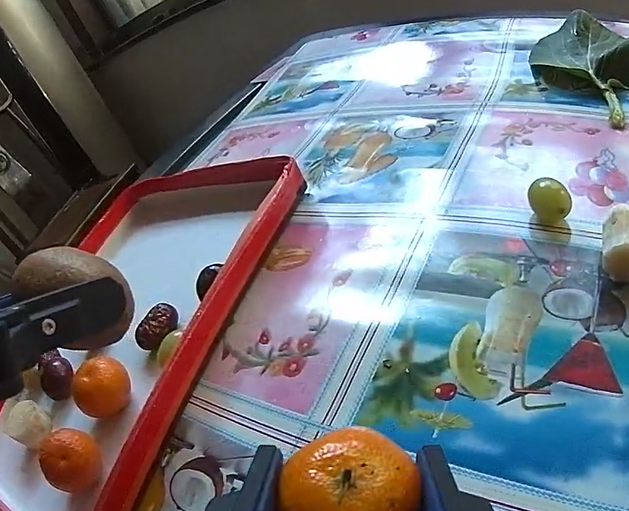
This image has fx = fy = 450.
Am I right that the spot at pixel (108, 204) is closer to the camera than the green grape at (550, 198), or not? no
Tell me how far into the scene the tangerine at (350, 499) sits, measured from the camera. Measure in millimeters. 87 mm
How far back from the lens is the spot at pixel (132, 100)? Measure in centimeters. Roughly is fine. 183 cm
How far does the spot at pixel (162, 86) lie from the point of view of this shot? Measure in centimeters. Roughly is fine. 173 cm
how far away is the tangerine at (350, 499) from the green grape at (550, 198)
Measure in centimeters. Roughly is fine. 19 cm
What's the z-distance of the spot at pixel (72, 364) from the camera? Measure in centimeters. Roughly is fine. 29 cm
